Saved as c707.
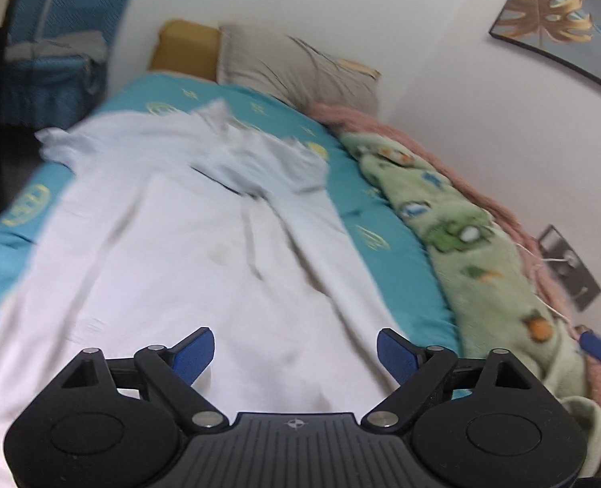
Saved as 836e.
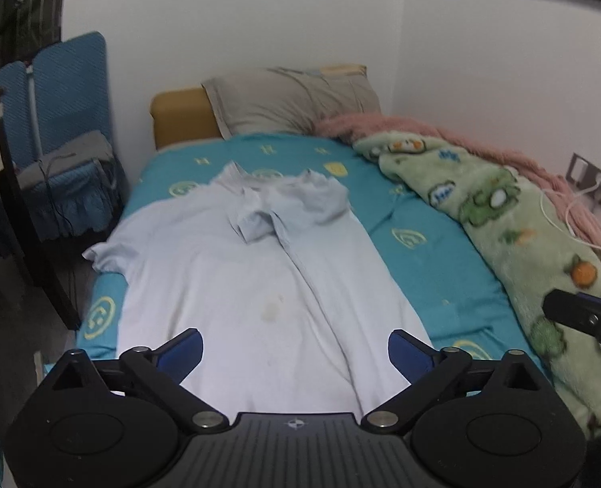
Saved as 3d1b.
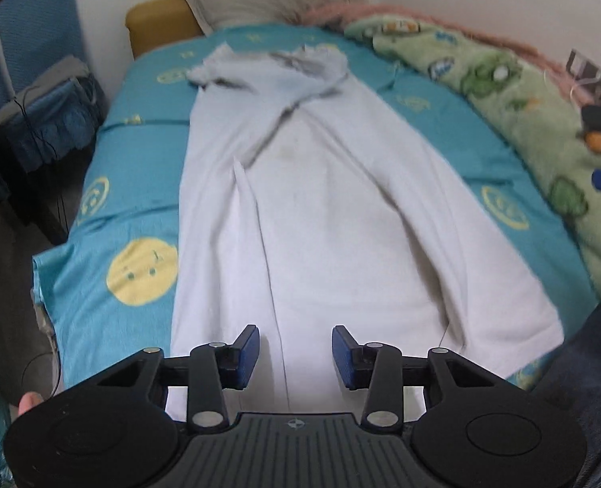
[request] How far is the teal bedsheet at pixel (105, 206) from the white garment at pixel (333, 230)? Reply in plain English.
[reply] 25.7 centimeters or so.
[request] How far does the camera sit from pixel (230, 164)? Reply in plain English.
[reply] Its depth is about 30.1 centimeters.
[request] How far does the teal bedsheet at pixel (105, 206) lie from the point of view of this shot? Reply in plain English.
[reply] 28.9 centimeters or so.
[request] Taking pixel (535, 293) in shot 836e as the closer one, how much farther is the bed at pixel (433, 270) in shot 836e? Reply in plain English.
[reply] That's about 13.2 centimeters.
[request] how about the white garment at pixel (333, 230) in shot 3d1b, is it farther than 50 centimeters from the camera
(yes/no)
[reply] no
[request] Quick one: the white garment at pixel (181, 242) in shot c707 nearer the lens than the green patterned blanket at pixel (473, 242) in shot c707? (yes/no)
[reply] yes
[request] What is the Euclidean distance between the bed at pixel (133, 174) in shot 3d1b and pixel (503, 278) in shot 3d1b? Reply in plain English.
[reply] It's about 40.5 centimeters.
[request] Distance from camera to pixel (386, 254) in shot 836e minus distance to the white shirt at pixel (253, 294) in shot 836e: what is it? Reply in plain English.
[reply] By about 12.7 centimeters.
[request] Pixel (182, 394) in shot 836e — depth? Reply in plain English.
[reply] It's about 6.6 centimeters away.
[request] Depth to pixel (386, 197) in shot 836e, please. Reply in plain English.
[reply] Roughly 69.5 centimeters from the viewpoint.
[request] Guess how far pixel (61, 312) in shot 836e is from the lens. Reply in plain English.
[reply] Around 68.3 centimeters.
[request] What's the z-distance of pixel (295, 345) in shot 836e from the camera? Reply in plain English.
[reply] Approximately 31.1 centimeters.
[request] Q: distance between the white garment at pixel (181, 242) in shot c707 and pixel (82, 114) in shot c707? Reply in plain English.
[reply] About 84.1 centimeters, straight-line.
